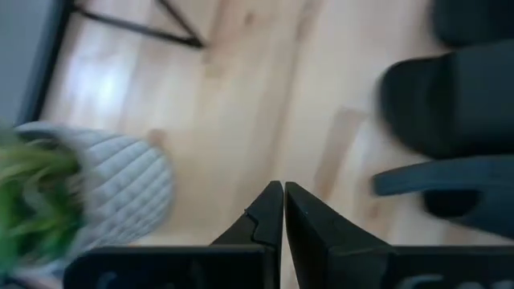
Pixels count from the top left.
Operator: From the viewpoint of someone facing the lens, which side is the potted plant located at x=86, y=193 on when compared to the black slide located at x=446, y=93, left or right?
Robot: Right.
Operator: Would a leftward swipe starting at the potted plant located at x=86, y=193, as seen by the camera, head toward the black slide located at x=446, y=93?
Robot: No.
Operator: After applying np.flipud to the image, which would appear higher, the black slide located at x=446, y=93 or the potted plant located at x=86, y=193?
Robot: The potted plant.
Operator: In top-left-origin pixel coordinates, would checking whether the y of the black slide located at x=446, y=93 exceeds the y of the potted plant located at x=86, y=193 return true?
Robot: No.
